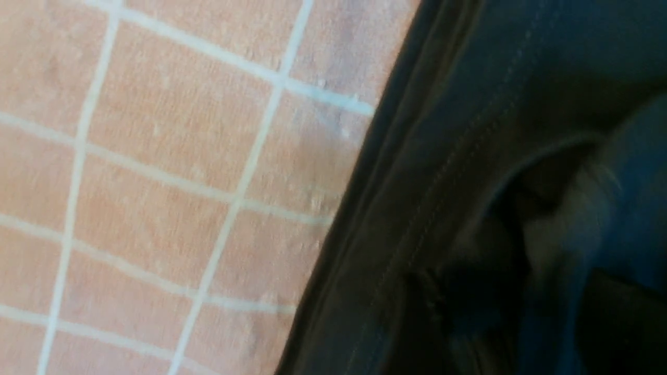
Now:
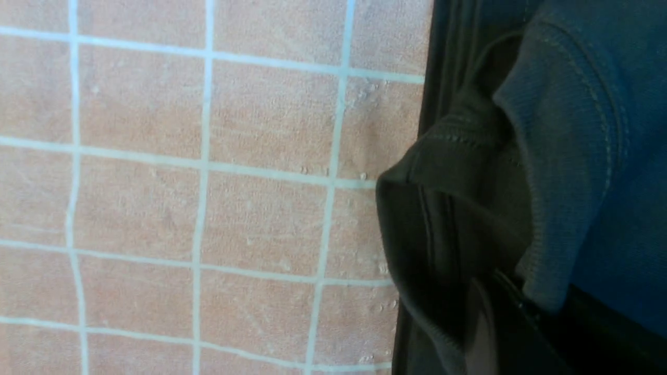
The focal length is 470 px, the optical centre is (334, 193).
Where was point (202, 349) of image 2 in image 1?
[73, 249]
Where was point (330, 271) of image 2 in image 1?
[252, 191]
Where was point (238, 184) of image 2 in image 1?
[157, 50]
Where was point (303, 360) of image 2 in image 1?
[196, 286]
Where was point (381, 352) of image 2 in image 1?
[288, 294]
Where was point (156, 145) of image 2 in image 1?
out of view
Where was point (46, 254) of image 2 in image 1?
out of view
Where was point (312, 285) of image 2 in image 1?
[227, 205]
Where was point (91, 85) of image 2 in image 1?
out of view
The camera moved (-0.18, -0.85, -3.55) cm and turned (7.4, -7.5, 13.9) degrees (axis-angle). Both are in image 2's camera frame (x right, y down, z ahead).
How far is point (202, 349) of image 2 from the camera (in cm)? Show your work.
In image 1: (73, 249)
Lens distortion: small
Without the rotation = (73, 249) rotated by (-7.4, 7.5, -13.9) degrees = (168, 359)
Parallax in x = 168 - 202 = -34 px
Pixels from centre = 168 - 334 = -166 px
Depth = (focal length · move right - pixels from centre · move ahead) / parallax = (470 · (-0.18) - (-166) · (-3.55)) / (-34) = (-84.6 - 589.3) / (-34) = -673.9 / (-34) = 19.8 cm
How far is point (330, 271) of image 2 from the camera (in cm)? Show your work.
In image 1: (252, 191)
Lens distortion: small
Without the rotation = (252, 191) rotated by (-7.4, 7.5, -13.9) degrees = (323, 263)
Parallax in y = 263 - 271 = -8 px, too small to triangulate
Depth by eye ≈ 18.9 cm
